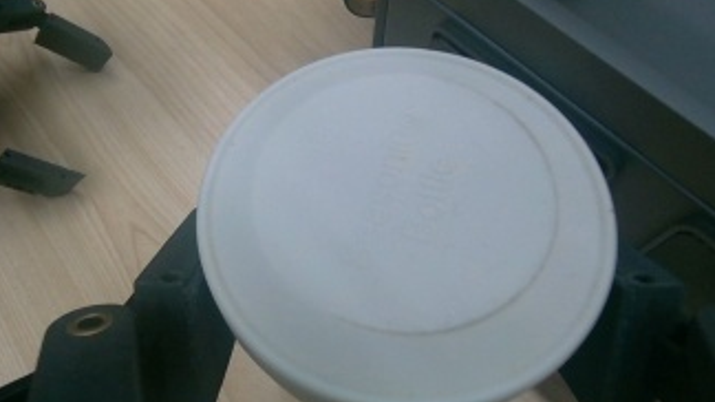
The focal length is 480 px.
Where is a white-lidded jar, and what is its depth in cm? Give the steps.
Location: (407, 224)
Edge pixels: (234, 331), (577, 135)
Size in pixels = √((577 − 234)² + (331 − 135)²) = 395 px
Actual size ≈ 6.3 cm
Depth = focal length × actual size ÷ size in pixels = 480 × 6.3 ÷ 395 = 7.7 cm
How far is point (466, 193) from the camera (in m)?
0.07
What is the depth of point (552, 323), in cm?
6.5
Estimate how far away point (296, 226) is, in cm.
7.3
